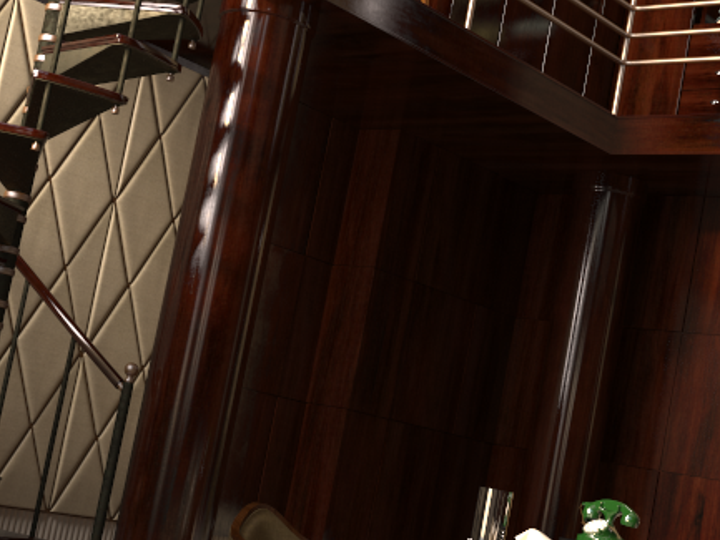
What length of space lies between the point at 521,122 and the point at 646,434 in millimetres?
1549

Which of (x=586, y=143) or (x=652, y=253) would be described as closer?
(x=586, y=143)

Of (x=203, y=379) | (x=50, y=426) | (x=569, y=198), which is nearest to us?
(x=203, y=379)

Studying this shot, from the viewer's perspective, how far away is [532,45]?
6.67 metres

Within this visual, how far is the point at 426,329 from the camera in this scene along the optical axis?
6515 mm

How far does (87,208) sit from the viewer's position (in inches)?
213

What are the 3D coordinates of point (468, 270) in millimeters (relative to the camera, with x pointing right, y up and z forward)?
(490, -1, 6709)

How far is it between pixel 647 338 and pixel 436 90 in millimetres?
1660

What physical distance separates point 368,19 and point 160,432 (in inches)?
60.4

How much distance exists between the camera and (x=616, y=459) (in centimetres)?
649

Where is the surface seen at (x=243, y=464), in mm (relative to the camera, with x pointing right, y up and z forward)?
(-480, -802, 6057)

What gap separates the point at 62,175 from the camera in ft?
17.4

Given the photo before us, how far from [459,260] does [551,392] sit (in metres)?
0.76

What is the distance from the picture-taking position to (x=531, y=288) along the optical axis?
275 inches

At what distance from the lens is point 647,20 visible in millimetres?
7080

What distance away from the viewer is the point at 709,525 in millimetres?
6132

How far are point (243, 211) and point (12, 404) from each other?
1189mm

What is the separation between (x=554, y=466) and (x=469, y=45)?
1.92 metres

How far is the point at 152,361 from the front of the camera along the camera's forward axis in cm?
472

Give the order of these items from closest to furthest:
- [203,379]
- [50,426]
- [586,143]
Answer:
[203,379] → [50,426] → [586,143]

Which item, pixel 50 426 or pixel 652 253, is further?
pixel 652 253

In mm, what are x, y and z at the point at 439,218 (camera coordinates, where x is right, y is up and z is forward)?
(353, 227, 6542)

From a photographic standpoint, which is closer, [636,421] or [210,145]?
[210,145]
